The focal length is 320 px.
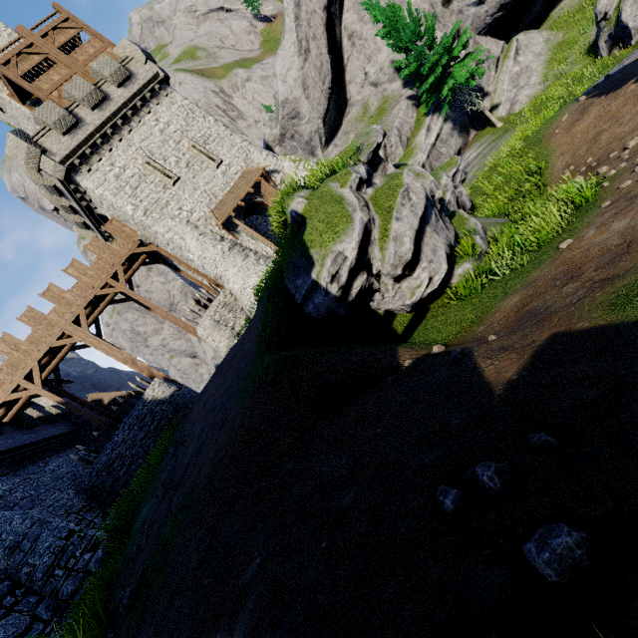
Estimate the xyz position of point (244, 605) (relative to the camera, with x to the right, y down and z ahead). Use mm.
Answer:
(-797, 3074, 3422)

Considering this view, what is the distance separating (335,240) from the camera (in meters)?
8.63

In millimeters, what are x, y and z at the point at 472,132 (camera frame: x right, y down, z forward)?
(13319, -16269, 27766)

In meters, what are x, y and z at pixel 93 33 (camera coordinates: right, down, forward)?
(-15.88, -20.09, 22.44)

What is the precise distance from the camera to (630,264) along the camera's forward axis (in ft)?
16.5

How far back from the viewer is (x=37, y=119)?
19531mm

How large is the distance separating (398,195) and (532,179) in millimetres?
9557

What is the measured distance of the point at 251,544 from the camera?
430 cm

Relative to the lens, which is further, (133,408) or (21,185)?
(21,185)

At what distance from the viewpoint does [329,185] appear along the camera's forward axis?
10.1 metres

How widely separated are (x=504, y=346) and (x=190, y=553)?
6242mm

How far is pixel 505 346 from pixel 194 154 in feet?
80.2

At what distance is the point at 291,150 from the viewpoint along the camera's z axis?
3222 cm

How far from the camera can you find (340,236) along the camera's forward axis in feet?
28.2

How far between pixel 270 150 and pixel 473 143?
63.4 ft

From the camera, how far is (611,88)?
1373 centimetres

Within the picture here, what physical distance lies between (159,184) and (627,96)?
24464 mm

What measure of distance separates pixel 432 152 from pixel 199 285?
2216cm

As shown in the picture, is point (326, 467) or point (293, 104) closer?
point (326, 467)

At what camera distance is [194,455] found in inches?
368

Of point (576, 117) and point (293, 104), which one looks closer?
point (576, 117)

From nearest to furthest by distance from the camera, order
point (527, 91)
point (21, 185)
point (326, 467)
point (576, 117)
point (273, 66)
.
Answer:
point (326, 467)
point (576, 117)
point (527, 91)
point (273, 66)
point (21, 185)

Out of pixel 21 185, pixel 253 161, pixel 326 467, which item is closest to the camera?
pixel 326 467
